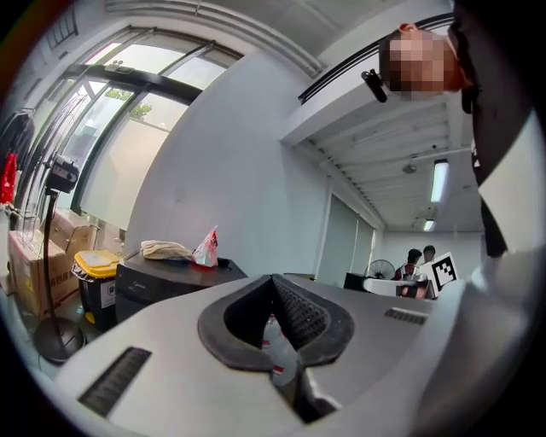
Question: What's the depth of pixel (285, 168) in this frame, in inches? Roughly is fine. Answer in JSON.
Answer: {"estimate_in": 62}

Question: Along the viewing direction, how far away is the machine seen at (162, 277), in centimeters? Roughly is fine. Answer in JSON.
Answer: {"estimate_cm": 36}

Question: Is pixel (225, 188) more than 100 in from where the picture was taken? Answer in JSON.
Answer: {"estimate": false}

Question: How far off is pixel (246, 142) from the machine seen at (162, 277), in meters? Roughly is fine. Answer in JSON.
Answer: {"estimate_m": 1.42}

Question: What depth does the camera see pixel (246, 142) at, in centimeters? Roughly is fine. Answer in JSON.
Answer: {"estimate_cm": 132}

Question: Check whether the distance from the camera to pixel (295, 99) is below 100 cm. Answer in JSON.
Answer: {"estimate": false}

